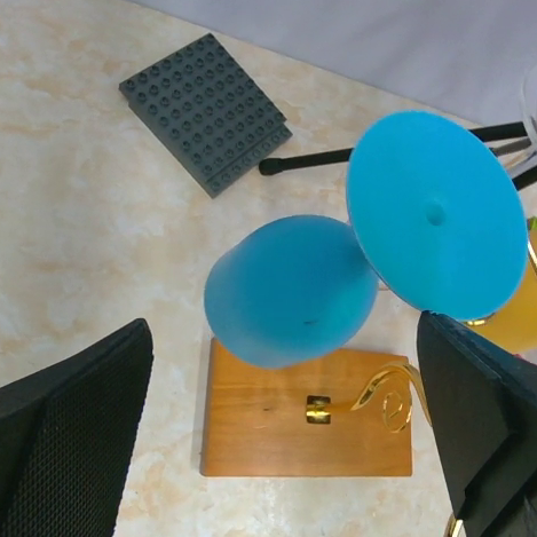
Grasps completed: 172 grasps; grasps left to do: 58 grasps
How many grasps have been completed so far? 172 grasps
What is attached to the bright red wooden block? The wooden block is brown rather than red, and a curly gold-coloured metal piece is attached to it.
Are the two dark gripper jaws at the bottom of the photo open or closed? Open
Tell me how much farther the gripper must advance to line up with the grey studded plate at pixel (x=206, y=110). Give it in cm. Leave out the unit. 36.8
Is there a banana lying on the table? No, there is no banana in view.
